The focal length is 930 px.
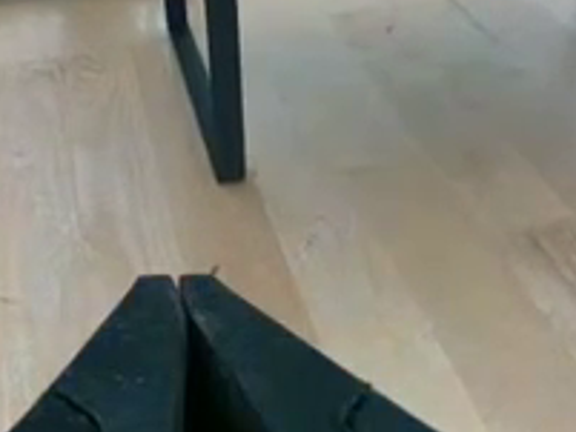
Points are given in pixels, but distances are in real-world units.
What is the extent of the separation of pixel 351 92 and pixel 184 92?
0.10 meters

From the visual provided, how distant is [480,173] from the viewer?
0.51 metres

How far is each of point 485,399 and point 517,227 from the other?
115 mm

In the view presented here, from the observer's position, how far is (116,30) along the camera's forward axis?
25.82 inches

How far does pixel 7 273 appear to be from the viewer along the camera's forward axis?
42.6cm

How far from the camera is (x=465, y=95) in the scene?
1.883 feet

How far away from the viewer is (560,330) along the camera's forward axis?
1.342 ft

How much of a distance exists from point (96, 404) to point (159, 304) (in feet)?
0.08

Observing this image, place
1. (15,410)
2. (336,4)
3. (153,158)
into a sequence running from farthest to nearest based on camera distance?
(336,4)
(153,158)
(15,410)

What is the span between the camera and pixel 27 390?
0.37 m

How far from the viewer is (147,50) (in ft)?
2.05

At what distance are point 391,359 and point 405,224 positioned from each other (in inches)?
3.64

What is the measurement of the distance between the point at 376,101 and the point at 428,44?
8.5 cm

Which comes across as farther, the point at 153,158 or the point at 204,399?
the point at 153,158

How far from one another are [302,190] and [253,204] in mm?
29

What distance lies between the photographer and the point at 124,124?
0.54 meters

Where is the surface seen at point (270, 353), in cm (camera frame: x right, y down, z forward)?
(-0.2, 1.2, 8.5)

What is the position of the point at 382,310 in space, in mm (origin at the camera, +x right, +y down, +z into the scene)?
(37, 40, 416)

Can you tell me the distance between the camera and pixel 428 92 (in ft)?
1.88

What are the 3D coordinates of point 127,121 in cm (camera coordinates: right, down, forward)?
(-9.7, -5.7, 54.6)

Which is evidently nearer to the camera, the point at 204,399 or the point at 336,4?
the point at 204,399

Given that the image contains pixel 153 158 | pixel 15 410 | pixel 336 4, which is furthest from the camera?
pixel 336 4
